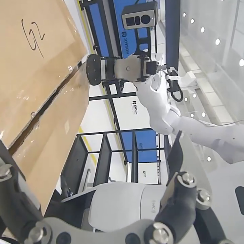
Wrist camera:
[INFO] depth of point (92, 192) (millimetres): 681
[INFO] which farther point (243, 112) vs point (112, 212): point (243, 112)
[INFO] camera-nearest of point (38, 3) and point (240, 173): point (38, 3)
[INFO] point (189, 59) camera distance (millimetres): 5670
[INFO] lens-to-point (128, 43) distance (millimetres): 2931
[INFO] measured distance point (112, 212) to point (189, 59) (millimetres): 6088
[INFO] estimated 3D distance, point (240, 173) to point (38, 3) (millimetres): 562
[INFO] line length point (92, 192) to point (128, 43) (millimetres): 2826
